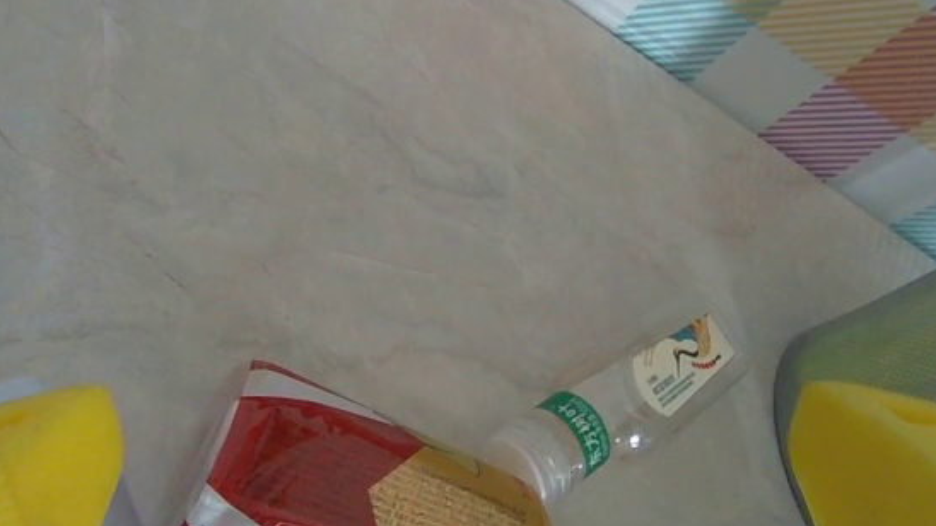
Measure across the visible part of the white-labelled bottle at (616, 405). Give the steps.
True size ≈ 4.5 cm
Opposite edges: (594, 375), (648, 449)
Size in pixels = √((648 - 594)² + (449 - 375)²) = 92 px
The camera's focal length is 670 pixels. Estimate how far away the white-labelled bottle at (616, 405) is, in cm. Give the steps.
Distance = focal length · true size / size in pixels = 670 · 4.5 / 92 = 32.8 cm
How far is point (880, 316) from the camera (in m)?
0.418
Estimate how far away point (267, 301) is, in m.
0.328
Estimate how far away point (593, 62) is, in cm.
56.1
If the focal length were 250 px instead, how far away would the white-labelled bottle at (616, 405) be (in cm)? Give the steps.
Distance = focal length · true size / size in pixels = 250 · 4.5 / 92 = 12.2 cm
